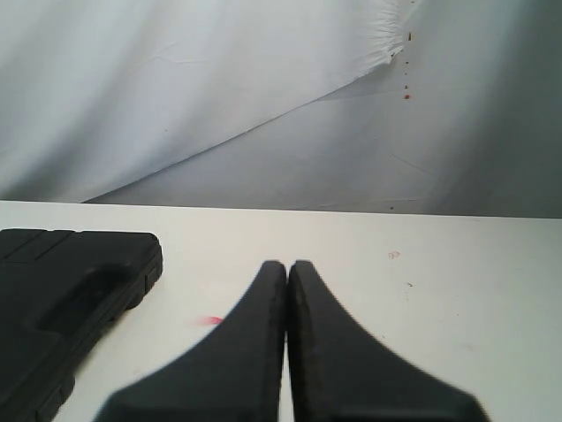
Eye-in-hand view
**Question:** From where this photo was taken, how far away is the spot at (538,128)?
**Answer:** 862 mm

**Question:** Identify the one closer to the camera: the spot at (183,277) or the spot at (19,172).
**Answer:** The spot at (183,277)

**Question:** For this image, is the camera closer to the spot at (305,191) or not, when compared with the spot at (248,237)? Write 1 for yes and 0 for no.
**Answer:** 0

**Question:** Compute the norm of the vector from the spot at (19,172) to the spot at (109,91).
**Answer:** 333 mm

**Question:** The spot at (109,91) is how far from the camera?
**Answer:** 944 mm

